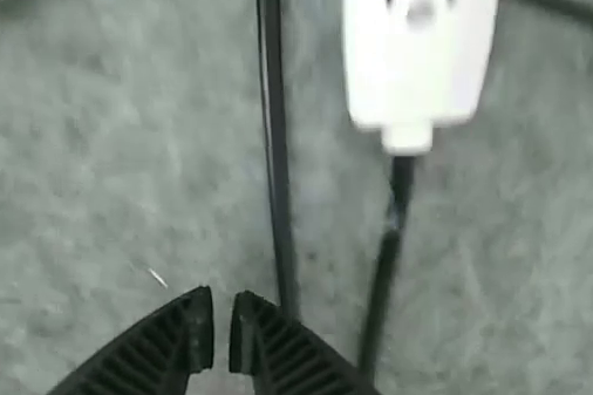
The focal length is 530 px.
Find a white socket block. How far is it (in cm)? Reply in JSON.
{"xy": [422, 34], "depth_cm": 11.1}
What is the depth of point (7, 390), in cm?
14.1
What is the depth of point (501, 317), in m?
0.16
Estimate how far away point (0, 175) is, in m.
0.13
